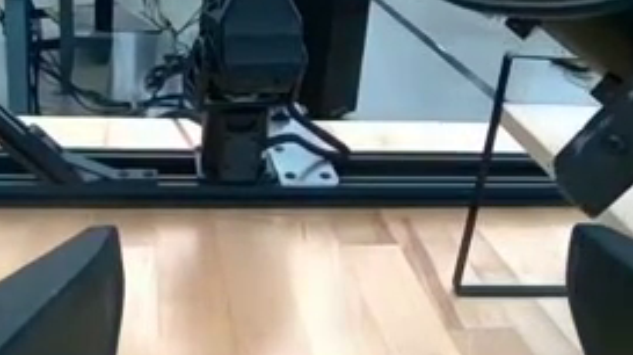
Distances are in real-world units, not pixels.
line length the spot at pixel [216, 100] to the spot at pixel [17, 154]:
17 centimetres
line length the spot at pixel [559, 170] to the spot at pixel [202, 87]:
41 centimetres
line length the spot at pixel [346, 168] to the spot at pixel [133, 221]:
20 centimetres
